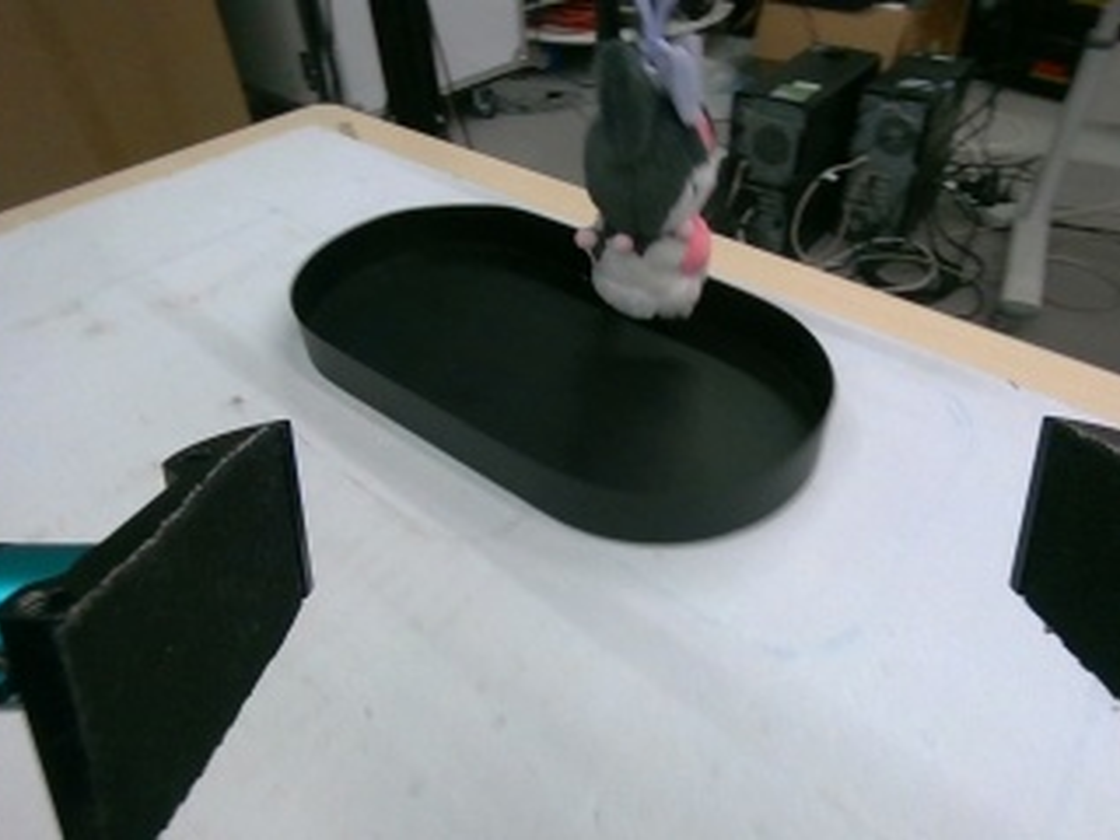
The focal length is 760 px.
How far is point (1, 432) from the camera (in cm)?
36.9
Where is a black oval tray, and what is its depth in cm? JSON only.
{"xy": [642, 425], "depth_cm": 35.4}
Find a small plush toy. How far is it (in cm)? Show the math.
Pixel: (652, 155)
Edges: (585, 154), (714, 163)
Size in the image = √((714 - 585)² + (163 - 154)²) = 129 px
Actual size ≈ 5.4 cm
Distance = focal length · actual size / size in the image = 760 · 5.4 / 129 = 31.8 cm
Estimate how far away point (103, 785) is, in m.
0.06
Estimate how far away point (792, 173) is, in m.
1.55
